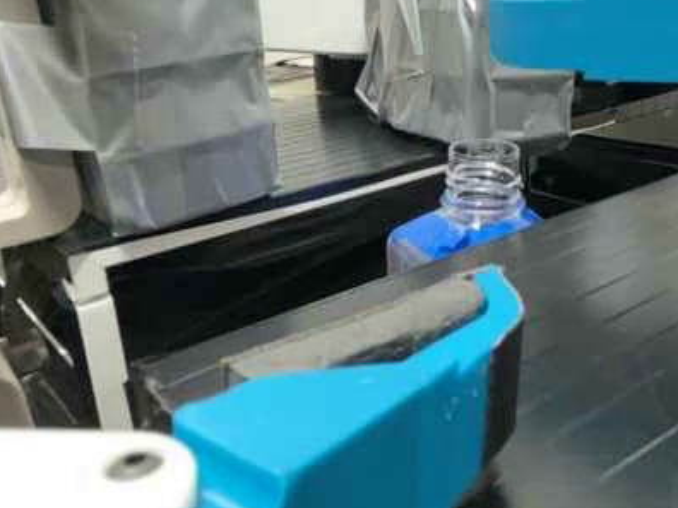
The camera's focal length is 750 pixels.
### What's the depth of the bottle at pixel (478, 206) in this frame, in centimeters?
33.3 cm

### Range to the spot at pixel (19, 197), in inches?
12.9 in

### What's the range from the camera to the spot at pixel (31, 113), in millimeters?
306 mm

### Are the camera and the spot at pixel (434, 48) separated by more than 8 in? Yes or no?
yes

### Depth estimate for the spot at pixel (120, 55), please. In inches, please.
12.5 in

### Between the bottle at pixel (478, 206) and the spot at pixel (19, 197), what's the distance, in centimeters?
19.6 cm

